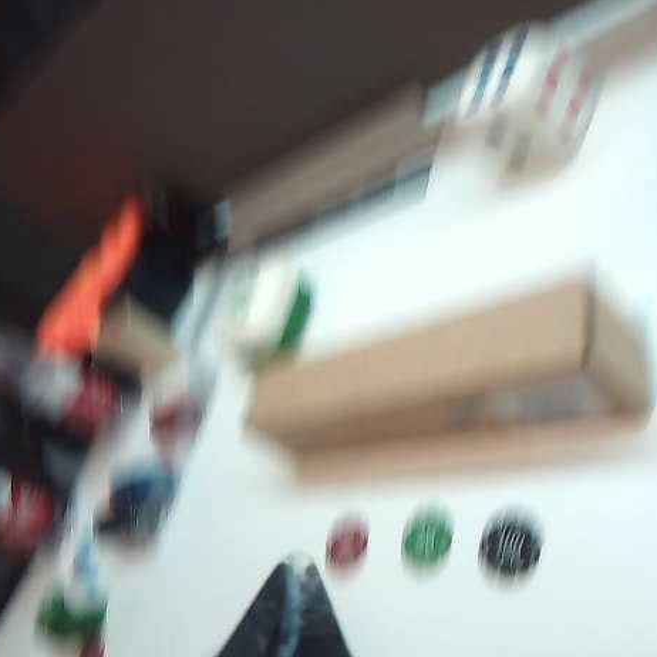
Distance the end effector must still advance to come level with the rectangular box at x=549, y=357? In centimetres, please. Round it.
Estimated 22cm.
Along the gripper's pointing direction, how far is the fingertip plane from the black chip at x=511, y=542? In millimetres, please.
186mm more.
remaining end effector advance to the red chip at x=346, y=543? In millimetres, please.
About 242mm.
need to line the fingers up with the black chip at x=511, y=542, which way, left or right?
Confirmed: right.
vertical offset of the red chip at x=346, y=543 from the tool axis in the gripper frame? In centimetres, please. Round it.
Go 30cm down.
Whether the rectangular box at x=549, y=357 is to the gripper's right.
Yes.
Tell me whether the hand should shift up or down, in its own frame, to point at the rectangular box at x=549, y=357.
Go down.
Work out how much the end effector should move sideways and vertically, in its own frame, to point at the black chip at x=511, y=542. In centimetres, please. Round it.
It's 9cm right and 22cm down.
